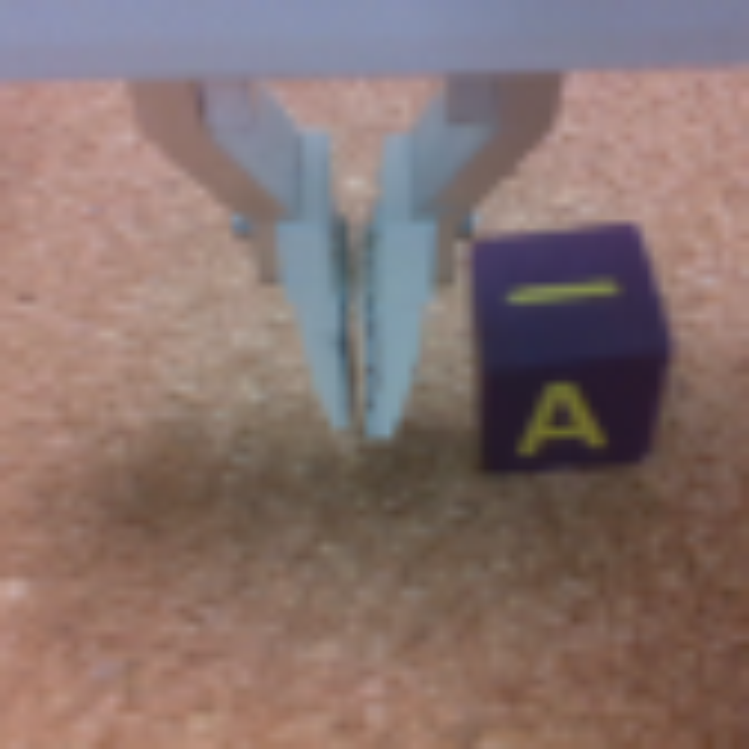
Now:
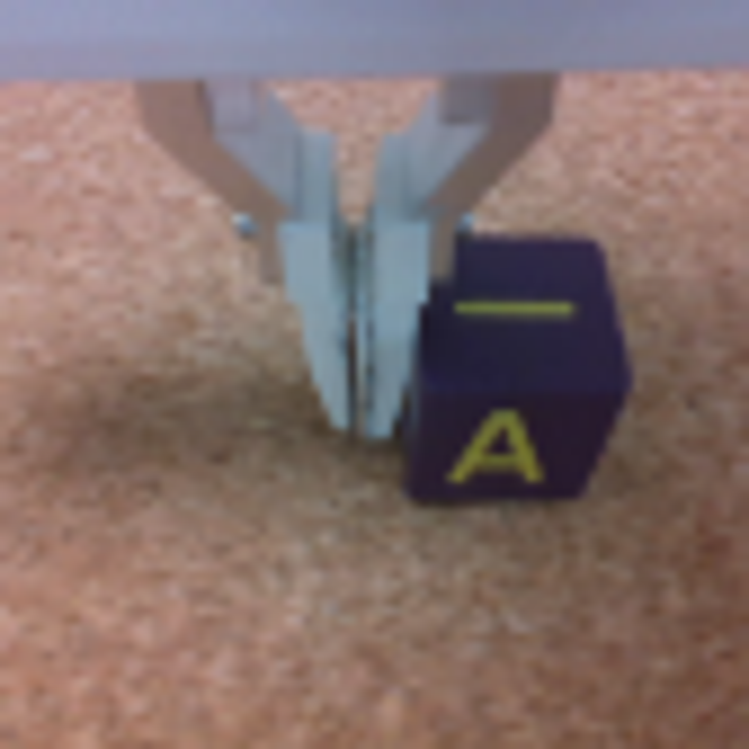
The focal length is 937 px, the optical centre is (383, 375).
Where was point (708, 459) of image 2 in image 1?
out of view
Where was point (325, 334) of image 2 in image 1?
moved
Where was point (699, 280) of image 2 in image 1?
out of view
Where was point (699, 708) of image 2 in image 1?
out of view
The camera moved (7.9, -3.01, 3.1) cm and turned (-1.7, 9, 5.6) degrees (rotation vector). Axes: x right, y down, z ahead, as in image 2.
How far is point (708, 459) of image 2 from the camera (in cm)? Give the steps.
Same point in image 1: out of view, so can't triangulate
Estimated depth ≈ 18.3 cm
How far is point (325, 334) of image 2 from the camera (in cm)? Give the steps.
Same point in image 1: it moved, so can't triangulate
Estimated depth ≈ 22.0 cm
